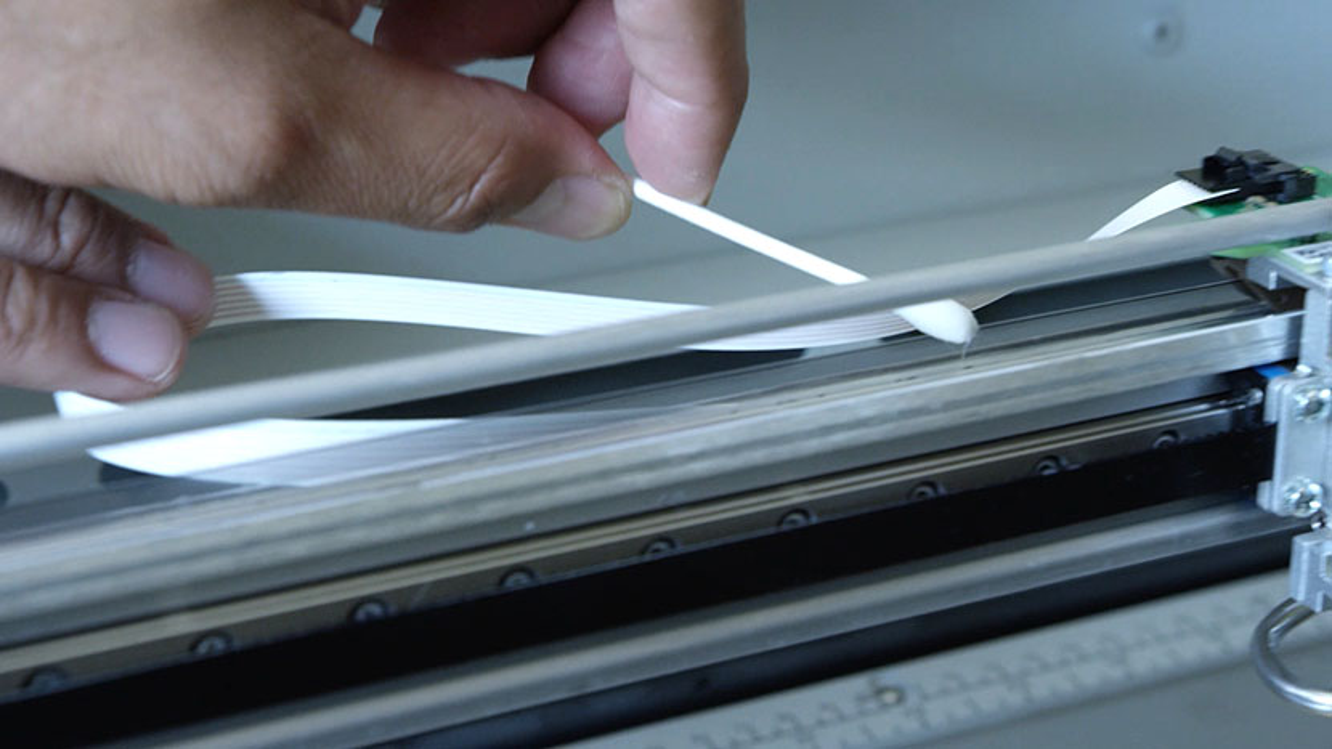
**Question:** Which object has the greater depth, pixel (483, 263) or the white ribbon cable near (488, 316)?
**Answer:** pixel (483, 263)

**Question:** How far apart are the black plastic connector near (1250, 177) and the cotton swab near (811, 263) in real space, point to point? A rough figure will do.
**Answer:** 9 centimeters

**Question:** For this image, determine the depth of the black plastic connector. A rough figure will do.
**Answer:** 39 centimeters

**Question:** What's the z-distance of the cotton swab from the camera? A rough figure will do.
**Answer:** 37 centimeters

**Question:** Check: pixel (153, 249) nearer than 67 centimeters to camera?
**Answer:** yes

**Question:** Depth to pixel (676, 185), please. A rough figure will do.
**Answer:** 38 centimeters

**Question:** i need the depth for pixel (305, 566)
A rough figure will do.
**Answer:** 35 centimeters

